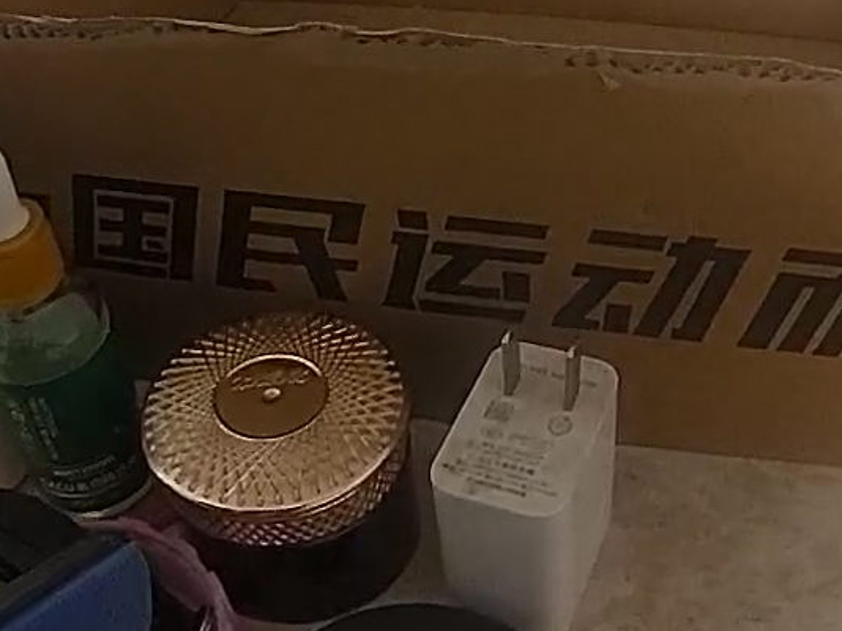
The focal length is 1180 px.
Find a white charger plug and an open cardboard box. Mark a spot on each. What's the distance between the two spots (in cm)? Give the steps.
White charger plug: pixel (524, 489), depth ≈ 21.6 cm
Open cardboard box: pixel (696, 276), depth ≈ 24.1 cm
Difference across the image ≈ 5.3 cm
Depth difference = 24.1 − 21.6 = 2.5 cm
Straight-line distance = √(difference across the image² + depth difference²) = √(5.3² + 2.5²) = 5.9 cm
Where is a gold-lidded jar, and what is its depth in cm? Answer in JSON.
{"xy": [279, 450], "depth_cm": 22.7}
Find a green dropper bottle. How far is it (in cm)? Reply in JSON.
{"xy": [35, 324], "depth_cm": 23.4}
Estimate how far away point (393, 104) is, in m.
0.226
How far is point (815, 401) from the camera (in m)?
0.260
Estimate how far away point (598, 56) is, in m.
0.211
